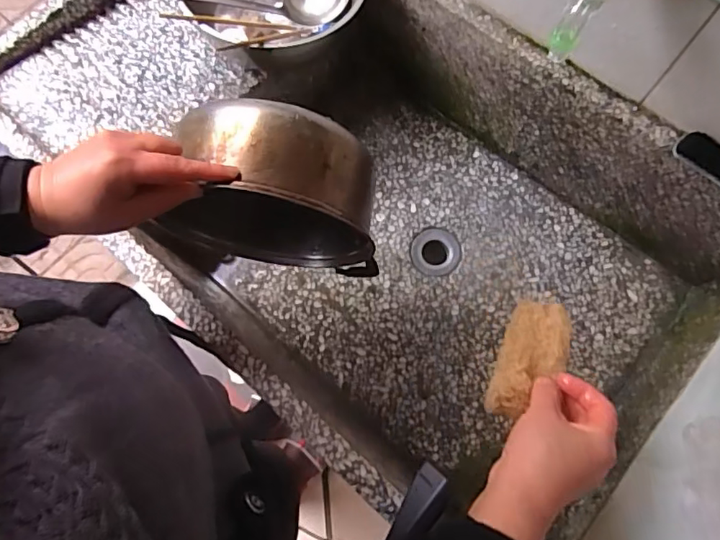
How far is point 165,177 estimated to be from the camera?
0.38 meters

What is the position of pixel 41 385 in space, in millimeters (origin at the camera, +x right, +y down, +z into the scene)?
(-123, 44, 216)

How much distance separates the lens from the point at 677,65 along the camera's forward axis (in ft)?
1.66

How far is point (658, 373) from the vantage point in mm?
639

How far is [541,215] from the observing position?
0.76 m

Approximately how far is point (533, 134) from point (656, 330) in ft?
1.01

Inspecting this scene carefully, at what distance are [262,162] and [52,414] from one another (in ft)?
0.83

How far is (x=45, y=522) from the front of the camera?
0.18m

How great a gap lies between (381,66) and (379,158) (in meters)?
0.13

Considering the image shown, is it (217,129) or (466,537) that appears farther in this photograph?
(217,129)

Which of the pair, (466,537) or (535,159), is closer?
(466,537)

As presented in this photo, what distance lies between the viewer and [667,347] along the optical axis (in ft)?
2.17

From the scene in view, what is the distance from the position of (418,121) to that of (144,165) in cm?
51.8

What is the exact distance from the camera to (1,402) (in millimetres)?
205

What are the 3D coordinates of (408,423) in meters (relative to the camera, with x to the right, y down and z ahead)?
(0.062, 0.192, 0.702)

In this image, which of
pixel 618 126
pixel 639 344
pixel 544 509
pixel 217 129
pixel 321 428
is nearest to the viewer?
pixel 544 509

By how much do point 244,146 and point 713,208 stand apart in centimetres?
50.6

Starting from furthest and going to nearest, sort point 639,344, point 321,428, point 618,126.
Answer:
point 639,344
point 618,126
point 321,428

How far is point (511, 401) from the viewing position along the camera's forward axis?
1.517 ft

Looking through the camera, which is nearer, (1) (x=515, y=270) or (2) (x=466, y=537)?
(2) (x=466, y=537)

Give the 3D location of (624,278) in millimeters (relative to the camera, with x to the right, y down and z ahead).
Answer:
(362, 10, 730)

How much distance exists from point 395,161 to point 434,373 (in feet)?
1.02

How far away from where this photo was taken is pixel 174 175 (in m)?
0.39
